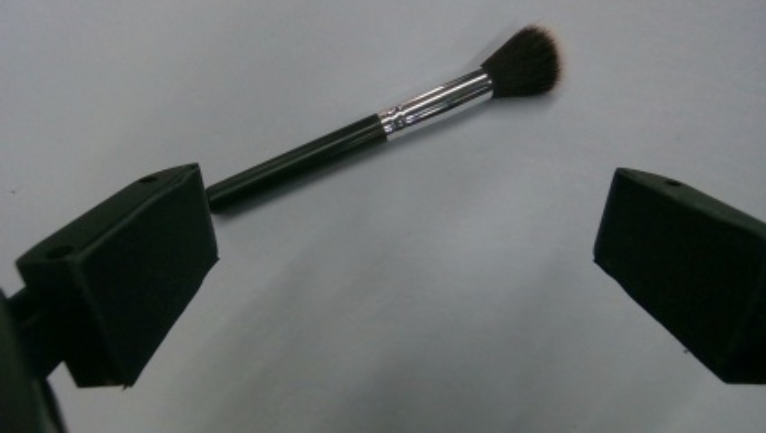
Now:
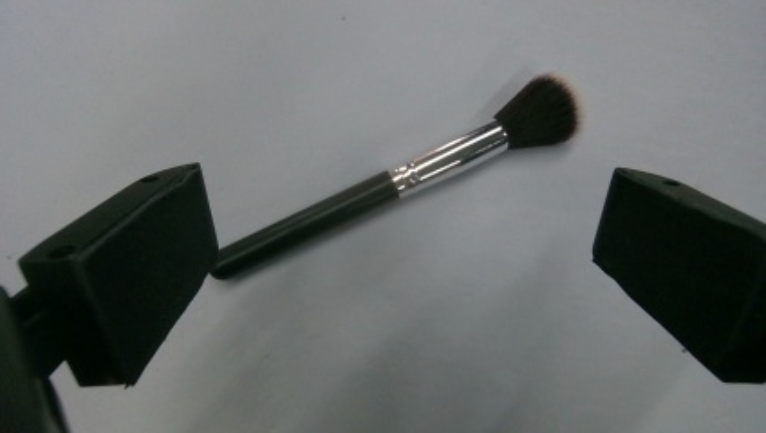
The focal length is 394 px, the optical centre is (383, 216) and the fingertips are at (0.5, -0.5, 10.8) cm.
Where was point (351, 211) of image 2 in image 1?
[340, 153]
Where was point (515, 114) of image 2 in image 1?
[501, 64]
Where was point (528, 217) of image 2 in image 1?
[512, 163]
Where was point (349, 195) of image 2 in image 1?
[339, 135]
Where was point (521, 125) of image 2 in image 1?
[506, 75]
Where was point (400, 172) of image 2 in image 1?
[388, 114]
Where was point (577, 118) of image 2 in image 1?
[559, 67]
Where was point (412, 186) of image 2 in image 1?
[400, 129]
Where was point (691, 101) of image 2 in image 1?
[672, 58]
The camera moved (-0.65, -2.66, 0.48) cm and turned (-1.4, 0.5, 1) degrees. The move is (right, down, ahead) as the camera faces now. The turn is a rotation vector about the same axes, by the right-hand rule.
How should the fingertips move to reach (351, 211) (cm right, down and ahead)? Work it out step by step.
Same point in image 1: (340, 153)
Lens distortion: small
With the camera's turn undone = (340, 153) rotated by (1.4, -0.5, -1) degrees = (335, 144)
Parallax in y = 144 − 211 = -67 px
Pixels from centre = 144 − 216 = -72 px
Depth = (focal length × move down − pixels from centre × move ahead) / parallax = (394 × (-2.66) − (-72) × 0.48) / (-67) = (-1048.04 − (-34.56)) / (-67) = -1013.48 / (-67) = 15.1 cm
Right of the camera = (x − centre x) × depth / focal length = (351 − 383) × 15.1 / 394 = -1.2 cm
Down from the camera = (y − centre y) × depth / focal length = (211 − 216) × 15.1 / 394 = -0.2 cm
Offset = (right, down, depth) − fingertips = (-1.2, -0.2, 15.1) − (0.5, -0.5, 10.8) = (-1.7, 0.3, 4.3) cm
Between the fingers? no
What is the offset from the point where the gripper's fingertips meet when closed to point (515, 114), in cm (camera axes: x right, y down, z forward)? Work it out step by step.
Same point in image 1: (501, 64)
Lens distortion: small
With the camera's turn undone = (501, 64) rotated by (1.4, -0.5, -1) degrees = (496, 51)
Parallax in y = 51 − 114 = -63 px
Pixels from centre = 51 − 216 = -165 px
Depth = (focal length × move down − pixels from centre × move ahead) / parallax = (394 × (-2.66) − (-165) × 0.48) / (-63) = (-1048.04 − (-79.2)) / (-63) = -968.84 / (-63) = 15.4 cm
Right of the camera = (x − centre x) × depth / focal length = (515 − 383) × 15.4 / 394 = 5.2 cm
Down from the camera = (y − centre y) × depth / focal length = (114 − 216) × 15.4 / 394 = -4.0 cm
Offset = (right, down, depth) − fingertips = (5.2, -4.0, 15.4) − (0.5, -0.5, 10.8) = (4.7, -3.5, 4.6) cm
Between the fingers? no
